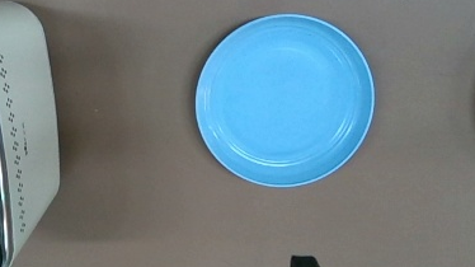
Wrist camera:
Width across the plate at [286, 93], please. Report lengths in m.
I'd estimate 0.198 metres.
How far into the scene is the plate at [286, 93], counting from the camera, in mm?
The plate at [286, 93] sits about 561 millimetres away.
